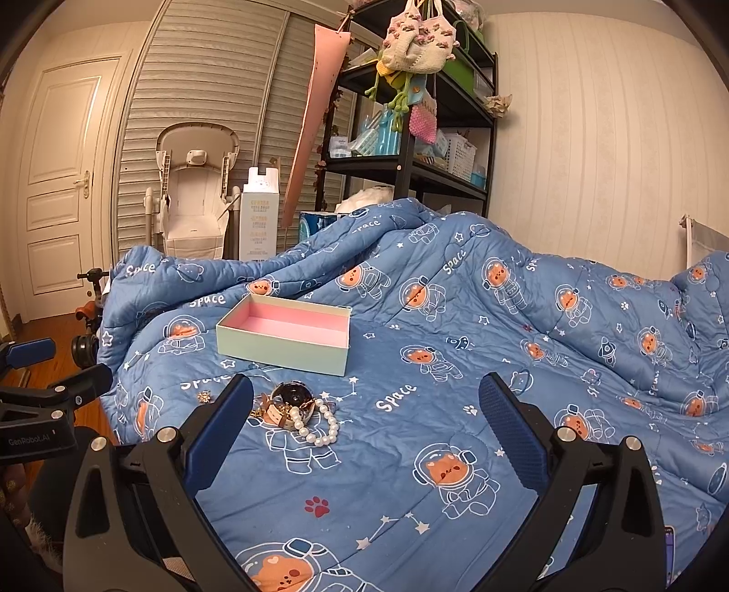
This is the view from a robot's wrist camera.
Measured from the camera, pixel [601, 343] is 44 cm away.
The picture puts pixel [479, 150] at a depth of 138 cm.
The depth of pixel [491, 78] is 119 cm.
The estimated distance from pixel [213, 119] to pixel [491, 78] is 169 cm.
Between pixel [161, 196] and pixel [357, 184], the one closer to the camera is pixel [161, 196].
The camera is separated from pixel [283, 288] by 57 cm.
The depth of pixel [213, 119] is 123 cm.
